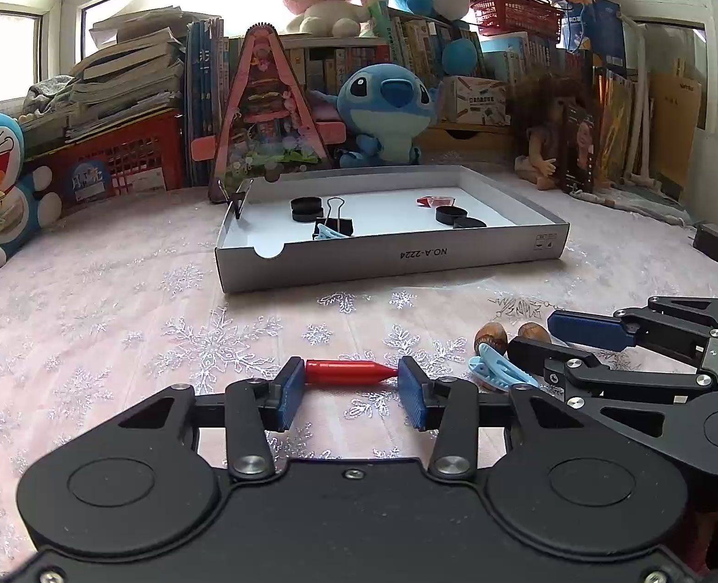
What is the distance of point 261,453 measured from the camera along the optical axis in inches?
2.55

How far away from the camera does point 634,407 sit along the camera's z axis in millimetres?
84

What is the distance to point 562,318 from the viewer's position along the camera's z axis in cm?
16.8

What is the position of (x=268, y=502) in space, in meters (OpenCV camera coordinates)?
(-0.016, 0.037, 0.051)

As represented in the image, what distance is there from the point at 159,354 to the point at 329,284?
12.4 centimetres

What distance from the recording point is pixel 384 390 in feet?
0.531

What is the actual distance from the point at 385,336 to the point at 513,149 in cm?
58.0

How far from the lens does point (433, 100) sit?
503 millimetres

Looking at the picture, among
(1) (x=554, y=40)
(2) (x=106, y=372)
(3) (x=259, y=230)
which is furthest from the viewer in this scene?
(1) (x=554, y=40)

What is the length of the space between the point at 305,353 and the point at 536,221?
26.9cm

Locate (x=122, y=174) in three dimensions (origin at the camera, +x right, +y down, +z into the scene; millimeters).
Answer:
(-389, -191, 444)

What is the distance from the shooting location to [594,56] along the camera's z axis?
53.2cm

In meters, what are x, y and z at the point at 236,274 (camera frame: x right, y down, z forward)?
(-0.083, -0.011, 0.223)

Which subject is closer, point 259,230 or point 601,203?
point 259,230

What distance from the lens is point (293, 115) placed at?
16.50 inches

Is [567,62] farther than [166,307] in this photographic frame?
Yes

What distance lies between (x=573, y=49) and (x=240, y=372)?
3.124 feet

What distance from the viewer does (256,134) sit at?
0.420 metres

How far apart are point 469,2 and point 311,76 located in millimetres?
417

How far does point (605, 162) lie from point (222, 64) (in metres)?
0.834

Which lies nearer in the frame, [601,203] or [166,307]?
[166,307]

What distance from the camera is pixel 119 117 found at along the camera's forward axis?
1.245 ft

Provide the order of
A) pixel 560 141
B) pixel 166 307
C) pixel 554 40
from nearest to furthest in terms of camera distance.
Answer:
pixel 166 307, pixel 560 141, pixel 554 40
